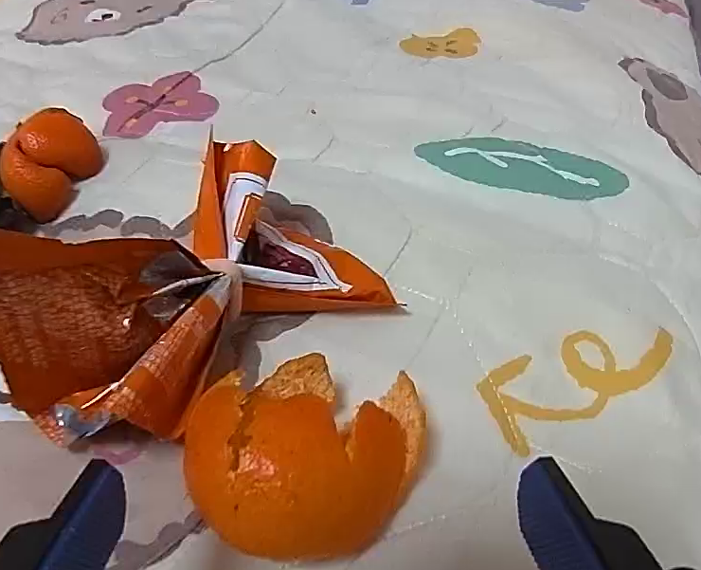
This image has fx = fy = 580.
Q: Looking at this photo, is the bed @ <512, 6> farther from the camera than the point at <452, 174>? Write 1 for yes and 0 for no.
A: 1
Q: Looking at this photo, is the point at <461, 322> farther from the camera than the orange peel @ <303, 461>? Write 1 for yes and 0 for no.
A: 1
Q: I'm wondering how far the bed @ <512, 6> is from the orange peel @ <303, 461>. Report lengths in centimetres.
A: roughly 46.7 cm
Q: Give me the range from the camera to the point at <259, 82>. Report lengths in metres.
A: roughly 0.369 m
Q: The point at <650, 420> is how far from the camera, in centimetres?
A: roughly 18.0 cm
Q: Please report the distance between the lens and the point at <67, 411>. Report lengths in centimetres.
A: roughly 15.3 cm
